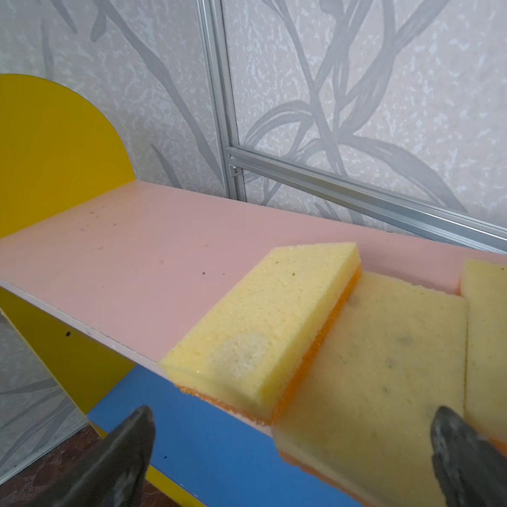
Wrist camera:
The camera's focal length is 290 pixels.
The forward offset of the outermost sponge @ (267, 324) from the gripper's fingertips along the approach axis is 6 centimetres.
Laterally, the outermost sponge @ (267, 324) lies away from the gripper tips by 1 centimetre left.
